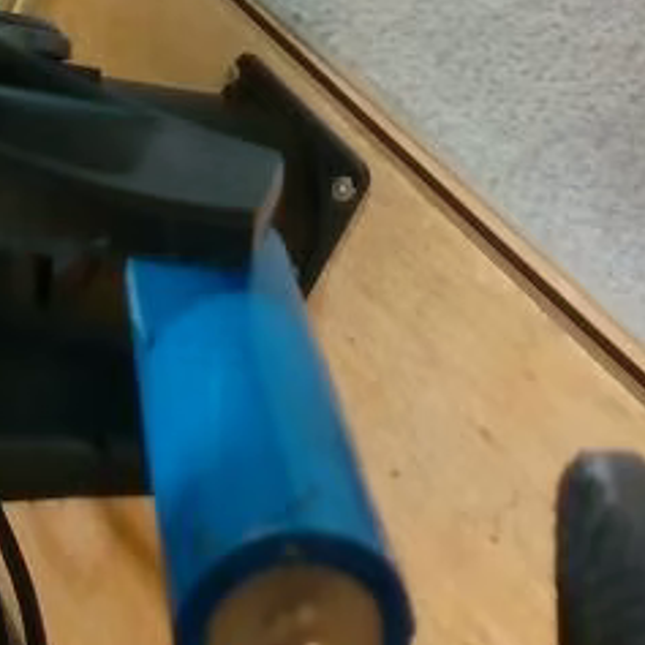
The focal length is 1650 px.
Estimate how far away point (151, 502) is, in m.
0.60
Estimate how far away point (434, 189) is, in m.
0.51
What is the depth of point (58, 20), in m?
0.68
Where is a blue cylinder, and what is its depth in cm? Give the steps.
Location: (284, 586)
Endpoints: (157, 506), (357, 466)
Size in pixels = √((357 − 157)² + (506 − 466)²) = 204 px
Real size ≈ 1.7 cm
Depth = focal length × real size ÷ size in pixels = 1650 × 1.7 ÷ 204 = 13.8 cm
